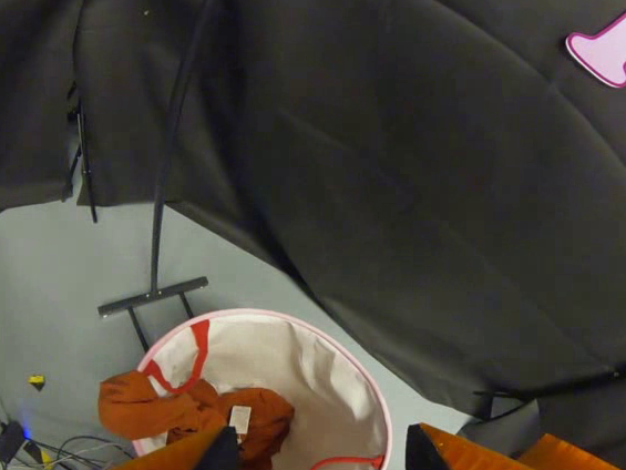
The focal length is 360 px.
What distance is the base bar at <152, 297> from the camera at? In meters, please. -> Estimated at 0.887 meters.
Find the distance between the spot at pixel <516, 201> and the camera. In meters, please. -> I'd say 0.535 meters.
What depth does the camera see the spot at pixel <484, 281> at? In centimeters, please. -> Depth: 66.0 centimeters.
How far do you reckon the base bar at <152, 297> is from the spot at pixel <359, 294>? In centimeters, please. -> Looks like 56.4 centimeters.
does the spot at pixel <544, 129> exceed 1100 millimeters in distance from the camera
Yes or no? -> No
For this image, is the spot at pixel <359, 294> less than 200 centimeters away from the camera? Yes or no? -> Yes
